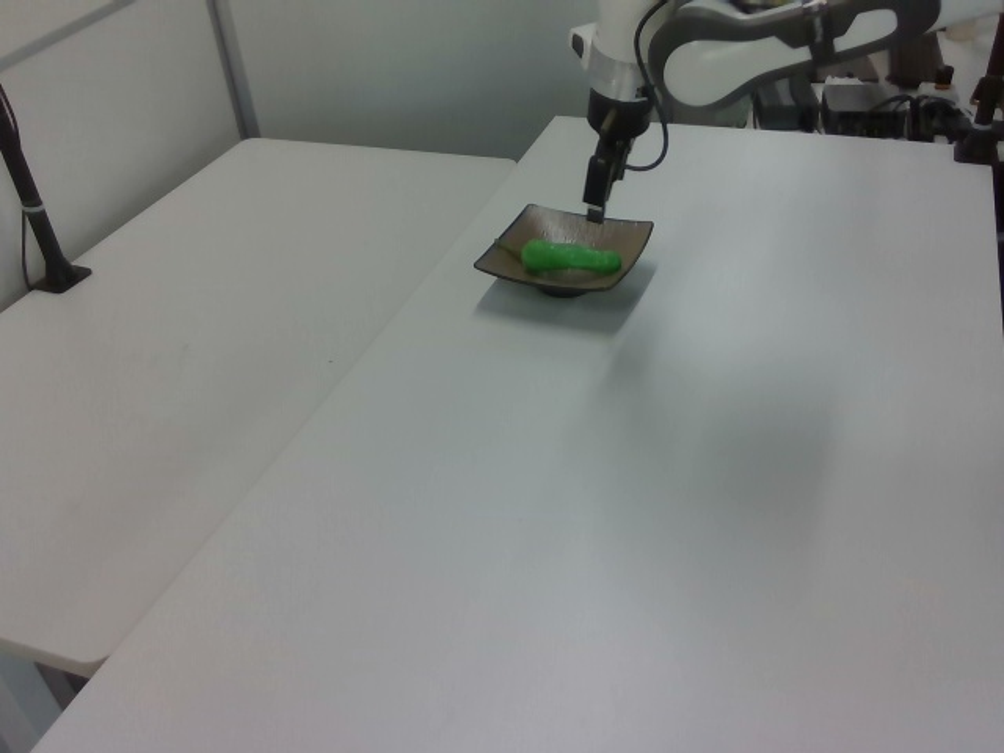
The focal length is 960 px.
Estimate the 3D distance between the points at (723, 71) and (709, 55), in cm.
2.0
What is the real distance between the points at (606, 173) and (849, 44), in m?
0.313
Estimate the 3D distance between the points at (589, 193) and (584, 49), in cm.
16.2
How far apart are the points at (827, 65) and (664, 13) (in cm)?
18.5
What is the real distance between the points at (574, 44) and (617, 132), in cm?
11.4
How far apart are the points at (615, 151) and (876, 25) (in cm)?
33.5
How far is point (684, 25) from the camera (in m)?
0.899
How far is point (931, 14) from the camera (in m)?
0.839
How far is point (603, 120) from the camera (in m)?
1.091
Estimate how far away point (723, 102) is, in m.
0.934
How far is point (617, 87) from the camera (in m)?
1.044
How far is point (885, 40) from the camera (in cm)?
85.9
